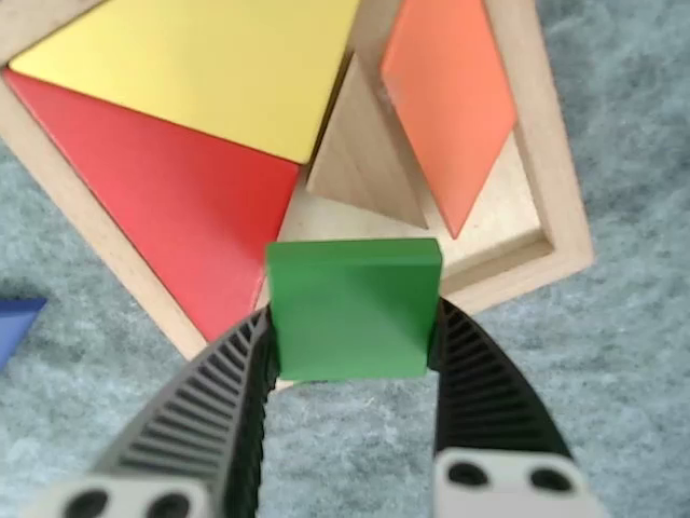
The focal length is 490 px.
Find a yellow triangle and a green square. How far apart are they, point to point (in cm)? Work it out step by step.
Yellow triangle: pixel (206, 65), depth ≈ 10.5 cm
Green square: pixel (353, 311), depth ≈ 11.1 cm
Offset in the image plane ≈ 6.2 cm
Depth offset = 11.1 - 10.5 = 0.6 cm
Distance = √(offset in the image plane² + depth offset²) = √(6.2² + 0.6²) = 6.2 cm
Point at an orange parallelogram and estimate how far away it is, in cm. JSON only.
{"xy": [447, 97], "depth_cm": 11.2}
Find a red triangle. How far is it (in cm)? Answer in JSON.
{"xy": [163, 206], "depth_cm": 12.3}
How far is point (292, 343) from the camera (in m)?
0.12
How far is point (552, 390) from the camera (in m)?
0.17
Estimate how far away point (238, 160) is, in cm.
11.6
